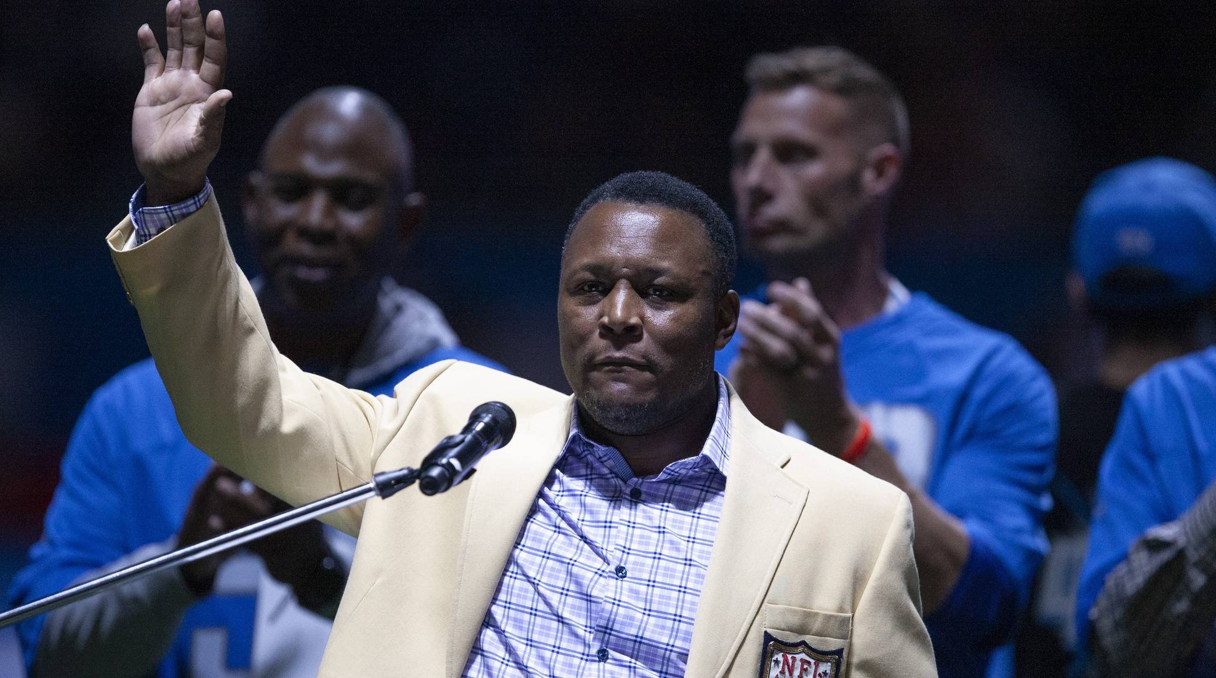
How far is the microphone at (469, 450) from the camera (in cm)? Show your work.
Edges: (422, 492), (510, 407)
Real size parallel to the image plane ~ 10.8 cm
Size in the image = sqrt((510 - 422)**2 + (492 - 407)**2) = 122 px
Focal length ~ 11000 px
Depth = focal length * real size / size in the image = 11000 * 10.8 / 122 = 973.8 cm
